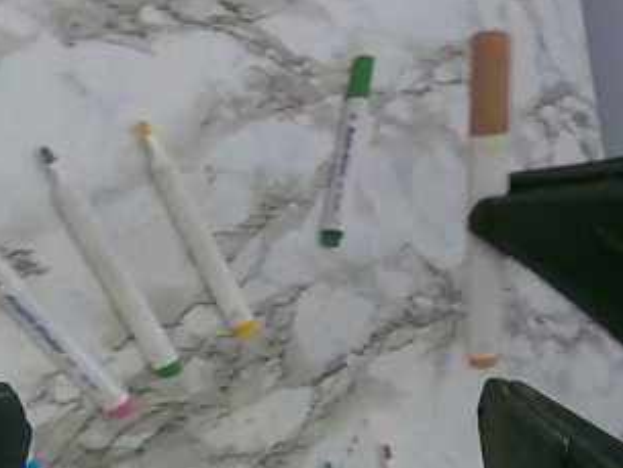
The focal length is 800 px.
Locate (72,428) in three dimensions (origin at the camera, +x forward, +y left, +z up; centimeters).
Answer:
(32.3, 9.9, -8.0)

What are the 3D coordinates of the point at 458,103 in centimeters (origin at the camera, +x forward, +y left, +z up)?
(56.9, -10.2, 9.0)

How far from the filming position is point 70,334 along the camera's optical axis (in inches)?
12.98

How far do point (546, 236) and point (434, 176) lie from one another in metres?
0.277

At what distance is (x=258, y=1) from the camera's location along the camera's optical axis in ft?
1.449

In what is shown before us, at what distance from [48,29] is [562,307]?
0.449 m

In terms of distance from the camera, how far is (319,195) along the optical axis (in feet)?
1.485

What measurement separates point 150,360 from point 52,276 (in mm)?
57

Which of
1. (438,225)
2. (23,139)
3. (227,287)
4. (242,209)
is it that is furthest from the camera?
(438,225)

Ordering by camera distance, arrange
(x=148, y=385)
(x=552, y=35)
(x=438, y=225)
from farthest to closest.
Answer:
(x=552, y=35), (x=438, y=225), (x=148, y=385)

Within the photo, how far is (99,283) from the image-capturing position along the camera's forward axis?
343mm

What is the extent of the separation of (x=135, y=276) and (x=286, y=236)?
0.324ft

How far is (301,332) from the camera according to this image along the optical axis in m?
0.425

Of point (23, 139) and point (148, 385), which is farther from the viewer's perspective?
point (148, 385)

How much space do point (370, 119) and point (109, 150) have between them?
0.191 metres

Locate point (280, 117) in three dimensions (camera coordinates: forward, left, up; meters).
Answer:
(0.440, 0.017, 0.062)

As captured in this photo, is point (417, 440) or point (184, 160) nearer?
point (184, 160)

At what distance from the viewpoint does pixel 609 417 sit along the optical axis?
0.667 m

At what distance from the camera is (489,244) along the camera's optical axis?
0.884 feet

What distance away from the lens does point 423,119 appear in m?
0.537

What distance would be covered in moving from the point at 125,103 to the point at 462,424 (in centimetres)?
29.8

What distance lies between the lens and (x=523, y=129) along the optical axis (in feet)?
2.073
